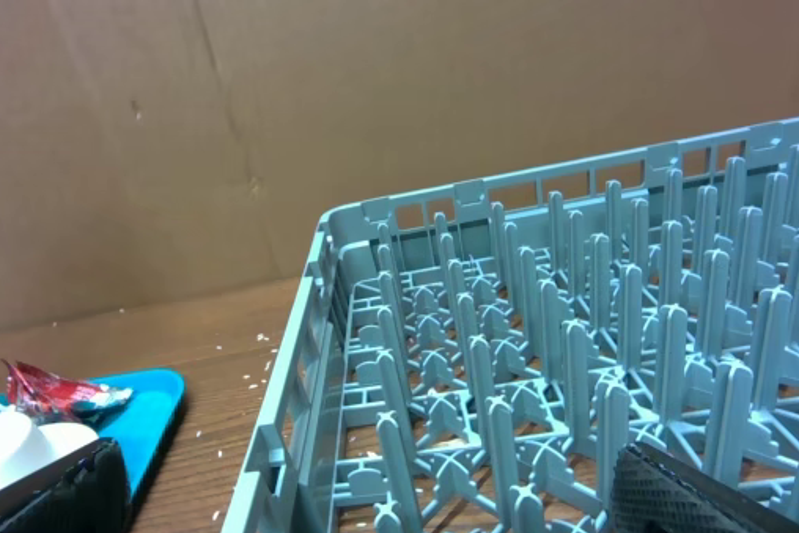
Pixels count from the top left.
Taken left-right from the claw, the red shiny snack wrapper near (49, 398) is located 274 millimeters left.
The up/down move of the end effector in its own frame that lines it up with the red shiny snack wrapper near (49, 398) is 200 millimeters down.
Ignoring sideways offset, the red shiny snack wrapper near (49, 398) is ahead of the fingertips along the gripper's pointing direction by 278 millimeters.
